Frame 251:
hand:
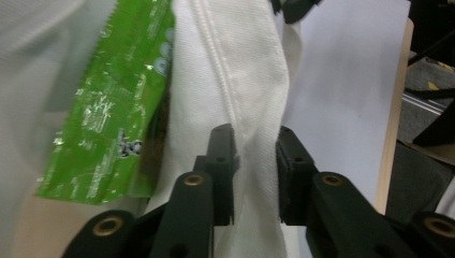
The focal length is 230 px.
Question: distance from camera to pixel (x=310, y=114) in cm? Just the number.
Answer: 29.6

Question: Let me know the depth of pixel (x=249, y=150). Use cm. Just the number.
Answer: 10.1

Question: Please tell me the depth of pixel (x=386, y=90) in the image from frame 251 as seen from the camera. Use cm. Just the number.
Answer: 33.7

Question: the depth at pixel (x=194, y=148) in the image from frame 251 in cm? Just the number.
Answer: 13.2

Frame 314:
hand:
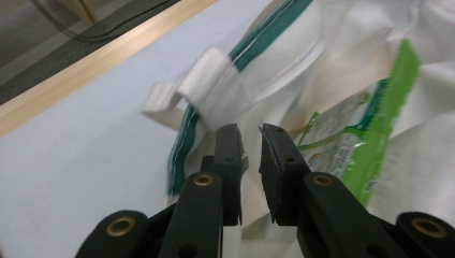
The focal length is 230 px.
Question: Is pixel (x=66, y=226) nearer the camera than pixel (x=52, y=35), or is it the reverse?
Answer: pixel (x=66, y=226)

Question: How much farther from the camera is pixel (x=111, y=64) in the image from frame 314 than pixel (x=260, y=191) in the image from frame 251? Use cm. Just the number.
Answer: 26.3

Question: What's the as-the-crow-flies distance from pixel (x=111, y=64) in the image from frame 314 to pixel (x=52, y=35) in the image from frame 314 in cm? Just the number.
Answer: 128.7

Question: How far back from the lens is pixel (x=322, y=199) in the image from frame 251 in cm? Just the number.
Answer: 6.4

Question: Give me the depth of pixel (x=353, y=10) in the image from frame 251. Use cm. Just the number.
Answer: 42.1

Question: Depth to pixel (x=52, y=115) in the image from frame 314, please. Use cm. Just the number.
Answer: 30.9

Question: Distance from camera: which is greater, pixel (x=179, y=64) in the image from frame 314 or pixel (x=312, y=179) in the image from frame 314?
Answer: pixel (x=179, y=64) in the image from frame 314

